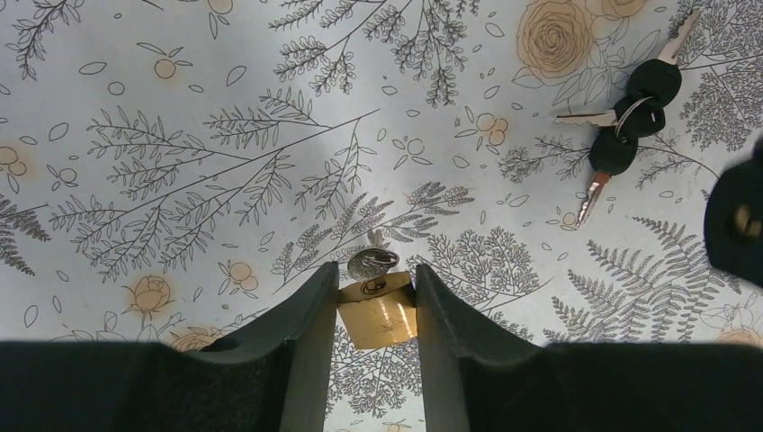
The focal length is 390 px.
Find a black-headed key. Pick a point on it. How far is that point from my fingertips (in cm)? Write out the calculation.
Where the fingertips would meet: pixel (377, 269), depth ~ 14.9 cm
Black-headed key: pixel (615, 148), depth ~ 19.6 cm
Forward = object depth - fingertip depth = 19.6 - 14.9 = 4.7 cm
Right of the fingertips ~ 12.1 cm
Down from the fingertips ~ -5.5 cm
Straight-line distance = sqrt(forward**2 + right**2 + down**2) = sqrt(4.7**2 + 12.1**2 + (-5.5)**2) = 14.1 cm
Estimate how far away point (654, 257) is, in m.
0.223
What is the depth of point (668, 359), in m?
0.033
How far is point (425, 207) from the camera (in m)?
0.197
